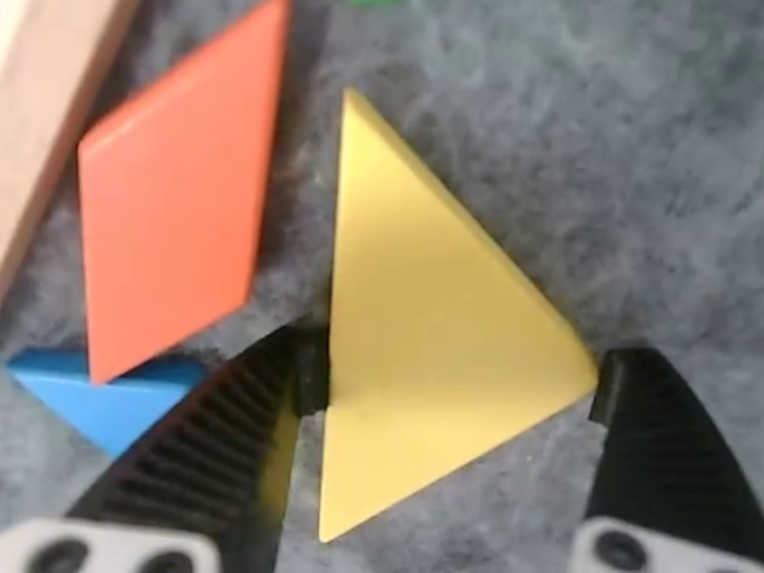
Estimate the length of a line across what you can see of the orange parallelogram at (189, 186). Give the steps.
Physical span ≈ 2.7 cm
Edge pixels: (77, 171), (266, 197)
Span in pixels = √((266 - 77)² + (197 - 171)²) = 191 px
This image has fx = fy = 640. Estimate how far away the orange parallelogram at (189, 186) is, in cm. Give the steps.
Distance from the camera = focal length · physical span / span in pixels = 640 · 2.7 / 191 = 9.0 cm
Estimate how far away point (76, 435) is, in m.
0.136
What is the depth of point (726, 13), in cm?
9.0
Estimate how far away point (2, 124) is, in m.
0.092
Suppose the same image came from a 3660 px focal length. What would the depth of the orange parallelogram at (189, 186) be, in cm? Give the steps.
Distance from the camera = focal length · physical span / span in pixels = 3660 · 2.7 / 191 = 51.7 cm
